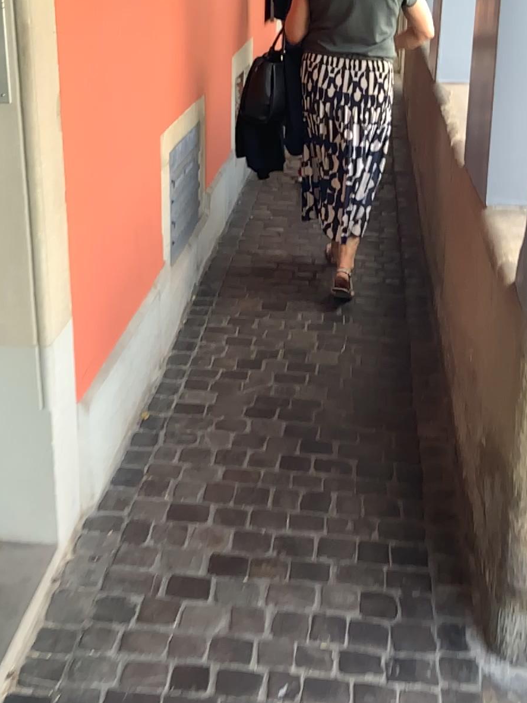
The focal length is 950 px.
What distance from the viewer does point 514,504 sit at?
78.0 inches

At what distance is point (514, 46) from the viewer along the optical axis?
2.42m

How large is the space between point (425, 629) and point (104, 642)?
27.4 inches

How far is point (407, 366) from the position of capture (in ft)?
11.0

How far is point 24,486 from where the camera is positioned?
2.30 m

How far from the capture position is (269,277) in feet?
13.2

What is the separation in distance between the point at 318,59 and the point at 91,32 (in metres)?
1.64

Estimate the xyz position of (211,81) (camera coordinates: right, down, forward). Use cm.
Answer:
(-25, -127, 439)

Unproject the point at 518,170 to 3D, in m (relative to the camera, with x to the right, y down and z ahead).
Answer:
(0.70, -0.50, 2.58)

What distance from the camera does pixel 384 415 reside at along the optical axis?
304 centimetres

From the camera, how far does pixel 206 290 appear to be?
3.90 m

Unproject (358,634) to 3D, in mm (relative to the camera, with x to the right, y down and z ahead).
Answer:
(206, 611, 2140)

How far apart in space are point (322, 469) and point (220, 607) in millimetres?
651

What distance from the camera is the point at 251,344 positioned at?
3.47 m

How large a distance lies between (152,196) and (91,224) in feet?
2.47

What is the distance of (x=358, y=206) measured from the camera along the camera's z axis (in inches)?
149
